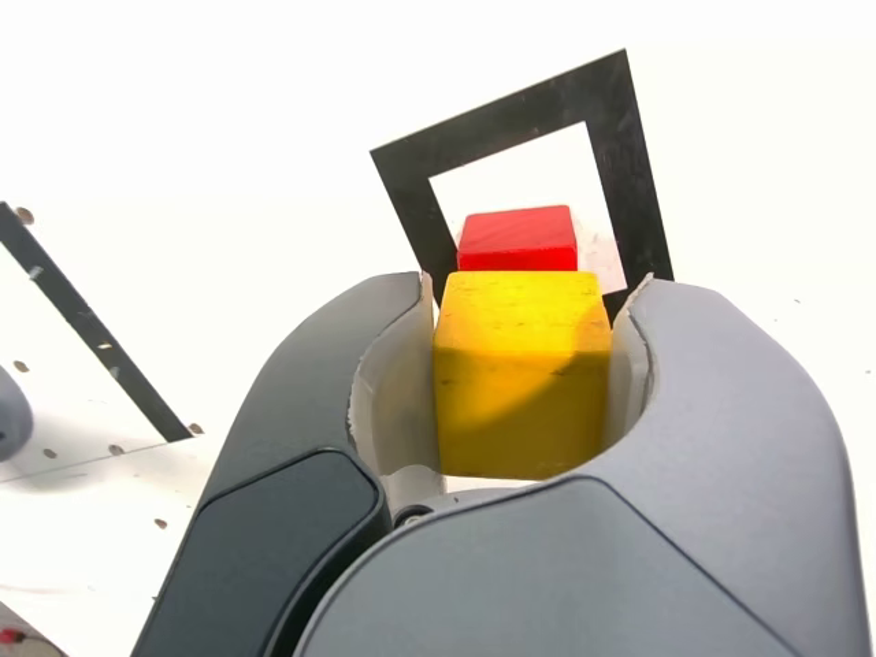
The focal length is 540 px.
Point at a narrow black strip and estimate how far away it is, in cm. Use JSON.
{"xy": [84, 320], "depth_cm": 27.3}
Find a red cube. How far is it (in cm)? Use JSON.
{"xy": [516, 238], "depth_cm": 18.5}
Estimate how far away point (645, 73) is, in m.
0.178
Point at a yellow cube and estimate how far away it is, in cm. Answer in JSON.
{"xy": [519, 371], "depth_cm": 11.2}
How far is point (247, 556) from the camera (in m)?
0.064
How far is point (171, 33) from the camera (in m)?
0.195
